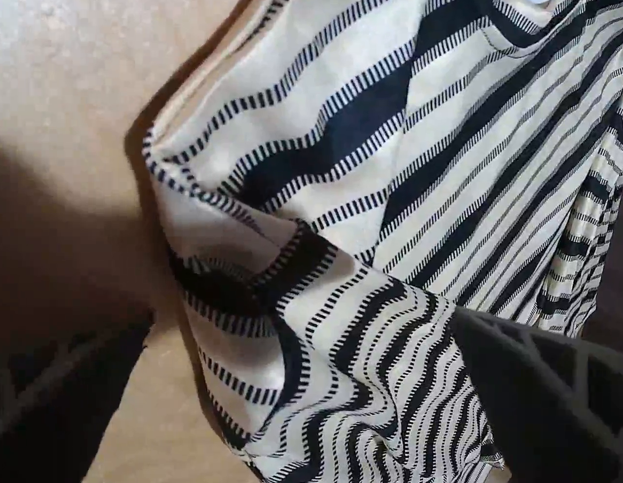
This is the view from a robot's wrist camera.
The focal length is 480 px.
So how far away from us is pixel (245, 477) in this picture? approx. 0.187 meters
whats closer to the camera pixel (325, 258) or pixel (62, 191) pixel (62, 191)
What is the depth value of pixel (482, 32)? approx. 0.174 meters
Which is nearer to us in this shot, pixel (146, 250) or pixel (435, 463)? pixel (146, 250)
